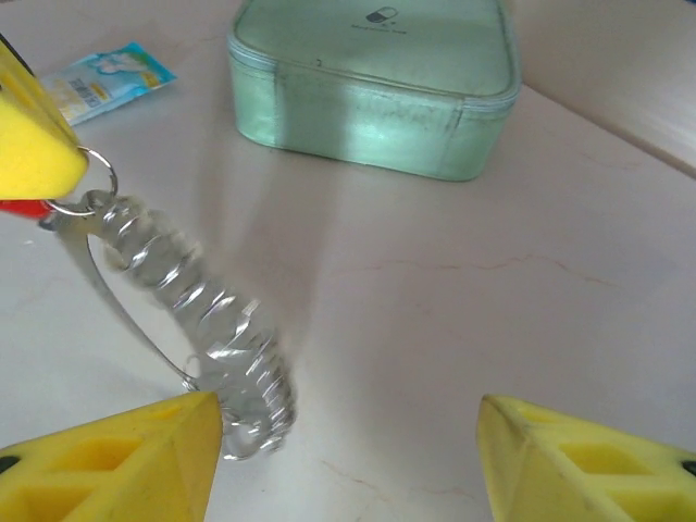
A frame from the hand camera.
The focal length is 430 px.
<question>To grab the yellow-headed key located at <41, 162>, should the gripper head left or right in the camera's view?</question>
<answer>Left.</answer>
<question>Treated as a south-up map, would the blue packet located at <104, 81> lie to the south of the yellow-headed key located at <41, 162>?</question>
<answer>Yes.</answer>
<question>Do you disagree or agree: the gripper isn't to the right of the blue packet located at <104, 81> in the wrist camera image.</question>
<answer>Disagree.</answer>
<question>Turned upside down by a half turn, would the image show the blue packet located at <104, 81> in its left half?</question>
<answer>No.</answer>
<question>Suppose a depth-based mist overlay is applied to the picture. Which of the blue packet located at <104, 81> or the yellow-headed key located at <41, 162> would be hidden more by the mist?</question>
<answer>The blue packet.</answer>
